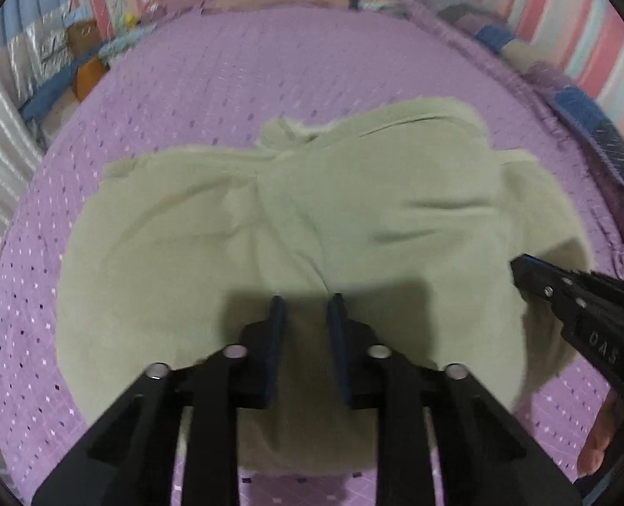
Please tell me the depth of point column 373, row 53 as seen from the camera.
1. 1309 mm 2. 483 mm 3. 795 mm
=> 2. 483 mm
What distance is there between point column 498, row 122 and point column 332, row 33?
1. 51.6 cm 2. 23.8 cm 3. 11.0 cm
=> 1. 51.6 cm
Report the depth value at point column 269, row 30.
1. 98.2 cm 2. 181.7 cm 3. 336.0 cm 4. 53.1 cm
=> 4. 53.1 cm
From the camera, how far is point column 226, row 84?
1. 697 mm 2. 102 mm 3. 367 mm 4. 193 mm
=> 3. 367 mm
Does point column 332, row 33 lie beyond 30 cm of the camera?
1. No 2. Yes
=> 2. Yes
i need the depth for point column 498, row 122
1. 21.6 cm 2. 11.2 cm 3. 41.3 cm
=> 3. 41.3 cm
